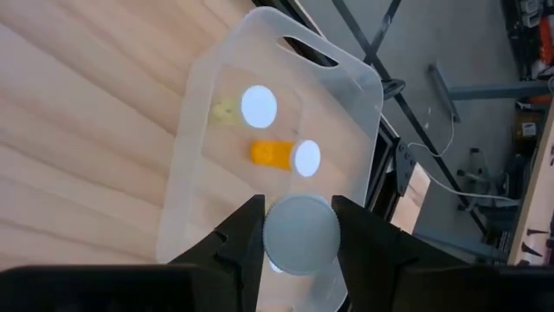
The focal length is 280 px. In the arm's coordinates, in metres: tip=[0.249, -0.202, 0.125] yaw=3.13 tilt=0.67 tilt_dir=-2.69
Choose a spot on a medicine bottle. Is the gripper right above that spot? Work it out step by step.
Medicine bottle: at (301, 234)
Spot straight below the gripper: (192, 171)
Error right in the image ≈ -0.011 m, ignoring height (the point only appears right of the landing spot because of the viewpoint)
Error up in the image ≈ -0.005 m
Image right, in the arm's axes = (cos(yaw), sin(yaw)) = (cos(3.13), sin(3.13)) = (-1.000, 0.012)
Image up, in the arm's axes = (-sin(yaw), cos(yaw)) = (-0.012, -1.000)
Move = error right × image right + error up × image up = -0.011 × (-1.000, 0.012) + (-0.005) × (-0.012, -1.000) = (0.011, 0.005) m
Target = tip + move = (0.249, -0.202) + (0.011, 0.005) = (0.260, -0.197) m
Length of the move = √(0.011² + 0.005²) = 0.012 m
Lined up (within 0.02 m)? 0.012 < 0.02, so yes
